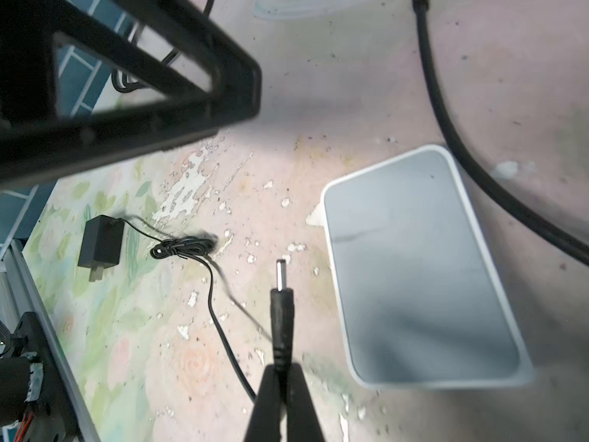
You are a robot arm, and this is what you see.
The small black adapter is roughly 4.2 cm across.
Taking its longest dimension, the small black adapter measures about 7.5 cm.
